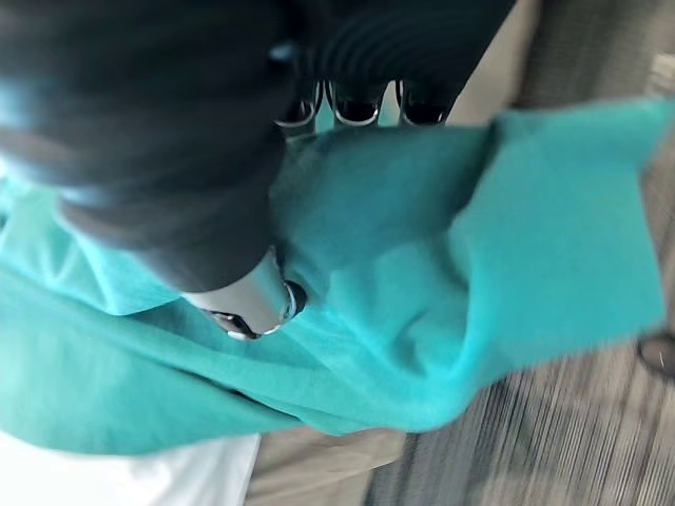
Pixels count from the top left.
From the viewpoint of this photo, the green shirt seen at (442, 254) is 0.120 meters away.
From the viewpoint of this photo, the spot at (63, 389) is 0.174 meters away.
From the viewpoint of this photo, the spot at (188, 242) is 0.060 meters away.
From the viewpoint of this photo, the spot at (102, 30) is 0.032 meters away.
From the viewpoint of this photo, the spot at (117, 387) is 0.168 meters away.
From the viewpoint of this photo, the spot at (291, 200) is 0.116 meters away.
